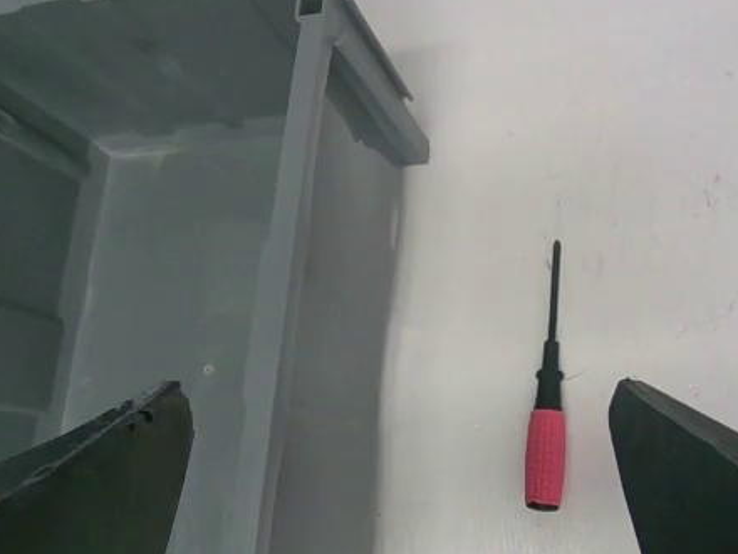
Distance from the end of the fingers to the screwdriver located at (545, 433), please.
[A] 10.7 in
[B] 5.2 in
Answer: A
